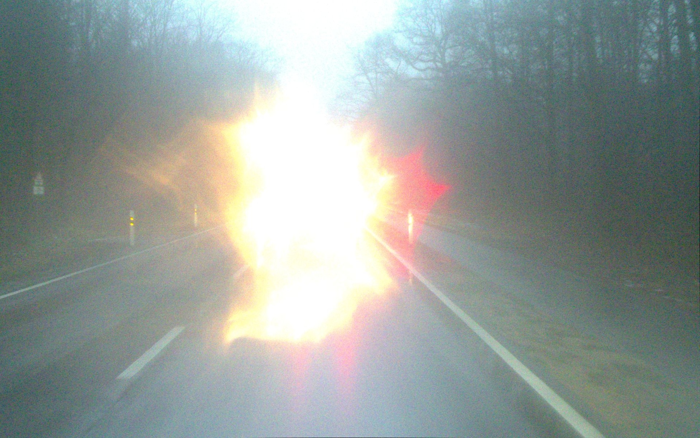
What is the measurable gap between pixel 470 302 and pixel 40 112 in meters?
47.3

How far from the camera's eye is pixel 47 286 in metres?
21.5

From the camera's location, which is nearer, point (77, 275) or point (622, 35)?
point (77, 275)

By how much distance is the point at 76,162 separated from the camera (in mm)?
61245

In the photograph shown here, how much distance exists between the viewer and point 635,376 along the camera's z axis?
1118 centimetres

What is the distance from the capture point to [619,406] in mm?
9437

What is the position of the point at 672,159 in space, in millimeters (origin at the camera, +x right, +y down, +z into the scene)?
(9366, -1581, 35980)

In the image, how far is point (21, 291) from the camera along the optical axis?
19680 mm

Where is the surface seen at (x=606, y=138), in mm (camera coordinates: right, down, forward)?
(7383, -2145, 35661)

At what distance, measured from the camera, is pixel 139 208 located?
123 feet

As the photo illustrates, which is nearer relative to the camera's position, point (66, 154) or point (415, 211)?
point (415, 211)

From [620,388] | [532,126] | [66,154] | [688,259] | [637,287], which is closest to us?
[620,388]

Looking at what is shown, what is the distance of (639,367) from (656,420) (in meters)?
3.17

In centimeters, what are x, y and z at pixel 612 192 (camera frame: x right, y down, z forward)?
(755, -61, 3562)

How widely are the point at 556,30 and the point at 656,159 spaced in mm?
9280

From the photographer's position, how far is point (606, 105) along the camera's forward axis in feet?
116

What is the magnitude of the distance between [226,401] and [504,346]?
442cm

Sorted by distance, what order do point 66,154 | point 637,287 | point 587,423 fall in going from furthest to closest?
1. point 66,154
2. point 637,287
3. point 587,423

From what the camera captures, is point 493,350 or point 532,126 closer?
point 493,350

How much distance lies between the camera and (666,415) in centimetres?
919

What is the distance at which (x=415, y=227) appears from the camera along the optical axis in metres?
37.7

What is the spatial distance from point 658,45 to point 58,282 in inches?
729

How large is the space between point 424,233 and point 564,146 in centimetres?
2027
